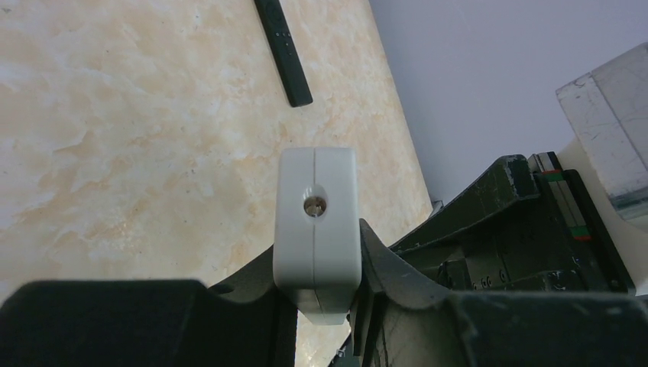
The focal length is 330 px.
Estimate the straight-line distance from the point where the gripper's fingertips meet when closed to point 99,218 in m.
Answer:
0.178

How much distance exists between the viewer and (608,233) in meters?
0.118

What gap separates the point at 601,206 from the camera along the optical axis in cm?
12.0

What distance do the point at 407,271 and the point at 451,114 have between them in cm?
72.8

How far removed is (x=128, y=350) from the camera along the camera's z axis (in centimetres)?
2.9

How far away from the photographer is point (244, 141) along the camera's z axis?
1.147ft

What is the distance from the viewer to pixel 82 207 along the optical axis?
0.220 m

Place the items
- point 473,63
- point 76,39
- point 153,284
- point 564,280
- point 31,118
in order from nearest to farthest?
1. point 153,284
2. point 564,280
3. point 31,118
4. point 76,39
5. point 473,63

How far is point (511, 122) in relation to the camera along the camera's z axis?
0.695m

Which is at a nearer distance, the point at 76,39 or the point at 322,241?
the point at 322,241

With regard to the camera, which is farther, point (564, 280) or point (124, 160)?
point (124, 160)

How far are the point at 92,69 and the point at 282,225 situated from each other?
249 millimetres

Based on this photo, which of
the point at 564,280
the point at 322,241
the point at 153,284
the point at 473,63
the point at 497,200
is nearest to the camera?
the point at 153,284

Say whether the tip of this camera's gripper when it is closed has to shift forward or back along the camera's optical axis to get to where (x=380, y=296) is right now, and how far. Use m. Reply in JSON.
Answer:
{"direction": "back", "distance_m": 0.069}

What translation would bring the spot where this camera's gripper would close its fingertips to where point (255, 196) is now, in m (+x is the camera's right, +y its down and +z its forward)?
(-0.077, -0.005, 0.198)

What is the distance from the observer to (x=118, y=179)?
243mm

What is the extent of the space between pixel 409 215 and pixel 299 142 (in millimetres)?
340

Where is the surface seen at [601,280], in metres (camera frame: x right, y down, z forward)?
(0.097, 0.035, 0.116)

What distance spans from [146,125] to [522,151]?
2.333 feet

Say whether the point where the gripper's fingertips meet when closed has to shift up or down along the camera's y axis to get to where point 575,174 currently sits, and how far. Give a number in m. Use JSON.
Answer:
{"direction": "up", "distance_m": 0.023}

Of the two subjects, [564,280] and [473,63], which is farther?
[473,63]

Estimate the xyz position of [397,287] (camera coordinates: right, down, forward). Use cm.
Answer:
(1.7, 2.6, 8.2)

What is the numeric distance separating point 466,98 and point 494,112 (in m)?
0.066

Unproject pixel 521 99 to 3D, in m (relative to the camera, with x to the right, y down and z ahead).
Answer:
(0.394, -0.174, 0.672)

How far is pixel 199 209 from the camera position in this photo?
292 mm

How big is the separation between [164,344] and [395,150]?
66.8 centimetres

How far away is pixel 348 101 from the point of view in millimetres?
555
